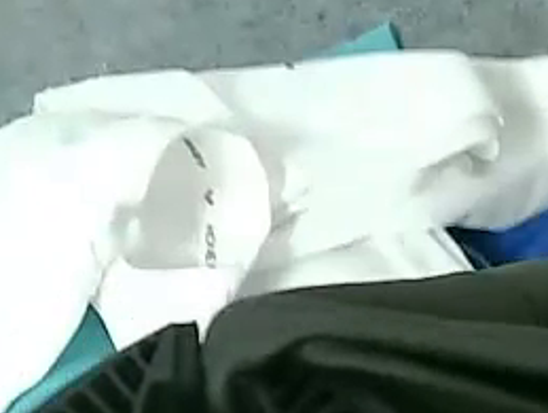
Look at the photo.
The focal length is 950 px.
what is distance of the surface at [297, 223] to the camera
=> Maybe 0.316 metres.
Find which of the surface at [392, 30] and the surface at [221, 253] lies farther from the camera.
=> The surface at [392, 30], I'd say.
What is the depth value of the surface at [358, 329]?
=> Close to 0.121 metres.
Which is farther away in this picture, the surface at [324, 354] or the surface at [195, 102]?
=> The surface at [195, 102] is deeper.
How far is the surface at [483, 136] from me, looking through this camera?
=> Around 0.333 metres.
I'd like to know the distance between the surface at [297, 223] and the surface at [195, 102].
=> Straight line: 0.067 metres.
